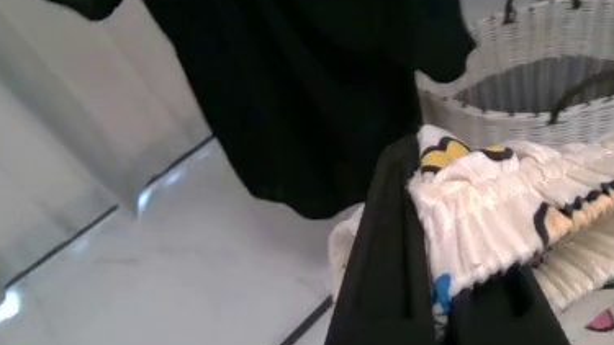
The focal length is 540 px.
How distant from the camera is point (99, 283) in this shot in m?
1.469

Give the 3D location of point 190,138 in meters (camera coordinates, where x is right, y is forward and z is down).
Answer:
(-0.343, 1.663, -0.104)

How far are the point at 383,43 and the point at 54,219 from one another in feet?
4.059

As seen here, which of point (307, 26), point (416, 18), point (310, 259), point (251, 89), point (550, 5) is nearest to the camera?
point (416, 18)

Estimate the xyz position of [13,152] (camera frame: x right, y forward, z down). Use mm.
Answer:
(-714, 1403, -49)

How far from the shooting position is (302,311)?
4.030 ft

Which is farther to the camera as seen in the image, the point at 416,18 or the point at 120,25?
the point at 120,25

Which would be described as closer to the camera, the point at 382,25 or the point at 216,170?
the point at 382,25

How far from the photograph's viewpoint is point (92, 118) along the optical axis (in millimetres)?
1487

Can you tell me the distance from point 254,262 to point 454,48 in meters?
0.895

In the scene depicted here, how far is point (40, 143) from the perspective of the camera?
1.413 meters

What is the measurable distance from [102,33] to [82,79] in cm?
12.8

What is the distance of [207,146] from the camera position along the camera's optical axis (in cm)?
167.2

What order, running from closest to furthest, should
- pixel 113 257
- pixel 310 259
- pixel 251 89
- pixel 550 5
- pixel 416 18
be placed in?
pixel 416 18 < pixel 251 89 < pixel 550 5 < pixel 310 259 < pixel 113 257

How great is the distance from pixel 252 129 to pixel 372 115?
0.194 meters

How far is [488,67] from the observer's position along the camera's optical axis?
107.1 cm

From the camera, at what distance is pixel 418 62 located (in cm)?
62.0

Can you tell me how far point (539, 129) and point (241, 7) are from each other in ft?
1.568

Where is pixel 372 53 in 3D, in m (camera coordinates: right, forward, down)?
(0.082, 0.649, -0.147)

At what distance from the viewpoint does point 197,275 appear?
1387mm

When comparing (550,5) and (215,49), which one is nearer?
(215,49)

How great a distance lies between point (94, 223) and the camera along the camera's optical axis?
1.596 m

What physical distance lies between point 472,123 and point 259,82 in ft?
1.160
